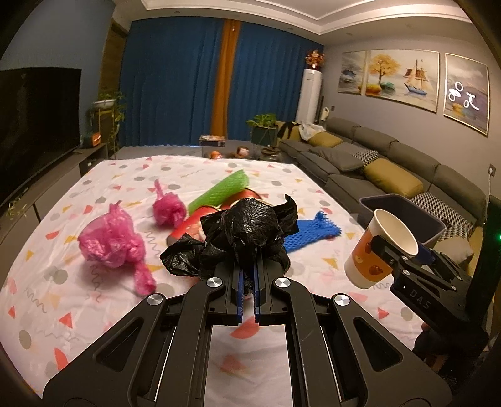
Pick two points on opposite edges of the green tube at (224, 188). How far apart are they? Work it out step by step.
True size ≈ 12.6 cm
Edge pixels: (188, 212), (246, 175)
Apparent size = √((246 - 188)² + (212 - 175)²) = 69 px
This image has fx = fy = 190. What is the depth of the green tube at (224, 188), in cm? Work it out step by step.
Depth = focal length × true size / apparent size = 190 × 12.6 / 69 = 34.7 cm
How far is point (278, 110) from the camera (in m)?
3.24
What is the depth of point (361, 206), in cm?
43.1
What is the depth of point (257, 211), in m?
0.11
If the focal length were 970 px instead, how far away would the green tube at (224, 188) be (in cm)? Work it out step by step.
Depth = focal length × true size / apparent size = 970 × 12.6 / 69 = 177.1 cm
